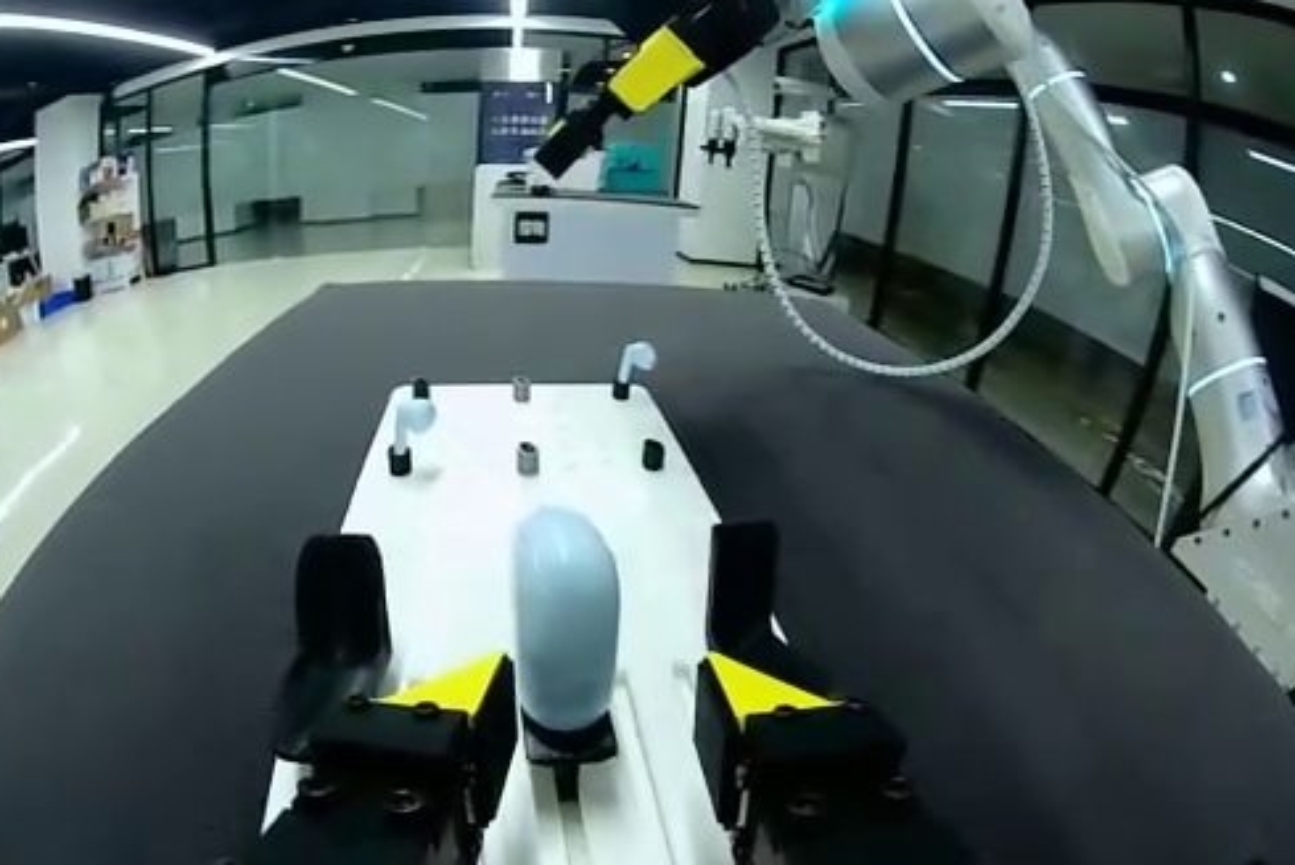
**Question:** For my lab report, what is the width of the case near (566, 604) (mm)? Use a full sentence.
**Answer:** The case near (566, 604) has a width of 20mm.

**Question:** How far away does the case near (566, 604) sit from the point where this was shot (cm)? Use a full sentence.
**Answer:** Along the camera's viewing axis, the case near (566, 604) is 10.3cm out.

